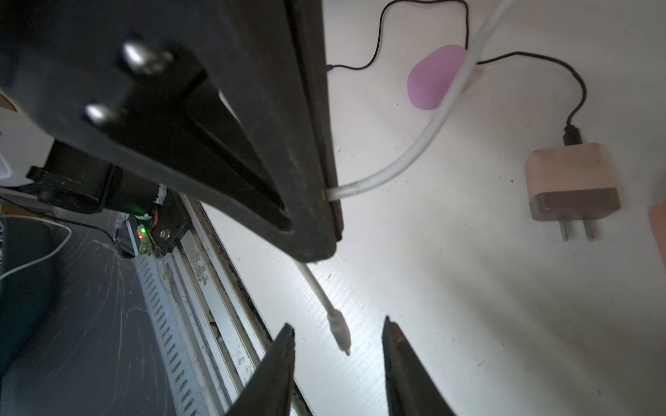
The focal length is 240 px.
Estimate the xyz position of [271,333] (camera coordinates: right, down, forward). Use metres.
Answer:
(-0.063, 0.120, 0.252)

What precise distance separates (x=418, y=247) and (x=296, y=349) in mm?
148

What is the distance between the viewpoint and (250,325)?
0.26m

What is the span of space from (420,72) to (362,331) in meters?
0.23

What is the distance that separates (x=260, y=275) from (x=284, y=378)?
7.96 inches

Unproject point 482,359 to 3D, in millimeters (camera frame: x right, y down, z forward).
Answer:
(109, 102, 176)

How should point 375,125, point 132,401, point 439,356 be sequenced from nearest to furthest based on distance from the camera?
1. point 439,356
2. point 375,125
3. point 132,401

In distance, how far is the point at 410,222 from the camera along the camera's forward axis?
0.22 metres

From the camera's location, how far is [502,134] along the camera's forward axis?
0.675 feet

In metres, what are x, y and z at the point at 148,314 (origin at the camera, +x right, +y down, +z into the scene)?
(-0.255, 0.136, 0.339)

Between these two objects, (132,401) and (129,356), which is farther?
(129,356)

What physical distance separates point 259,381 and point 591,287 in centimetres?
21.3

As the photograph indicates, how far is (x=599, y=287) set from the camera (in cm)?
15.8

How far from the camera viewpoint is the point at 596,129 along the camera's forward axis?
17.8 cm

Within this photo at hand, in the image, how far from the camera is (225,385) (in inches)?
10.14

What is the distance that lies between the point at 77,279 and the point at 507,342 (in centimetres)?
64.4

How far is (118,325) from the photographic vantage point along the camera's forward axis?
36.2 cm

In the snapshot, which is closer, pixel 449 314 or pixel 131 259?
pixel 449 314

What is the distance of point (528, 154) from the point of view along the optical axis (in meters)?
0.19

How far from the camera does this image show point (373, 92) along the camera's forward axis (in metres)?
0.27

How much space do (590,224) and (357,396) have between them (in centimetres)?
21.3

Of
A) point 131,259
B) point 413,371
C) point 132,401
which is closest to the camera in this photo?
point 413,371
